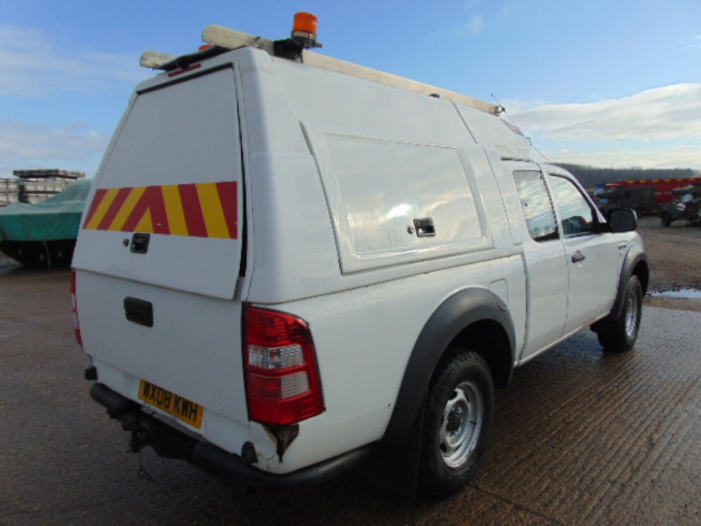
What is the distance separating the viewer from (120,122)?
9.57 ft

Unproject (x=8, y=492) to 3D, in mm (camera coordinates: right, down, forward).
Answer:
(-1981, 1328, 2902)

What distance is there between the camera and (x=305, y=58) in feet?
7.97

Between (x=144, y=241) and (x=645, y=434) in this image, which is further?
(x=645, y=434)

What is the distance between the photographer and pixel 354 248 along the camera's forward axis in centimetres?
212

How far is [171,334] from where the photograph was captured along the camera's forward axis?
225 cm

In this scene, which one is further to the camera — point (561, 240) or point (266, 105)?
point (561, 240)

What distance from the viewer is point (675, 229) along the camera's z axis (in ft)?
69.2

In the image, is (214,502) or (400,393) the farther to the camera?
(214,502)

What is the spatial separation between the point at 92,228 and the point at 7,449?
1.77 m

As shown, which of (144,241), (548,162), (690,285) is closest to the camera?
(144,241)

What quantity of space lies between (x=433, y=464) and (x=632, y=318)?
12.6ft

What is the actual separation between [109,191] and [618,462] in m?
3.43

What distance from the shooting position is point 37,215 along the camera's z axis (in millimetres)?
12055

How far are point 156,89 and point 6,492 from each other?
2459mm

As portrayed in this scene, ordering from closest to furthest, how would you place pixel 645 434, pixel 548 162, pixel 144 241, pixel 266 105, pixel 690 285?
pixel 266 105 < pixel 144 241 < pixel 645 434 < pixel 548 162 < pixel 690 285

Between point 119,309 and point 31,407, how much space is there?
2243 mm

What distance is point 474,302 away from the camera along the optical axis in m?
2.67

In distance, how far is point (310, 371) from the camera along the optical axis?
193 centimetres

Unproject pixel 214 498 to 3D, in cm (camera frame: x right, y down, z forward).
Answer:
(-77, 133, 284)

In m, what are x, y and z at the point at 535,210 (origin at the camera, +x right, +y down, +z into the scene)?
(1.32, -0.37, 3.57)

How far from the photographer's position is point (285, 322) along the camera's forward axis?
6.10ft

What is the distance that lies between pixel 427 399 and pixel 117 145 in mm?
2232
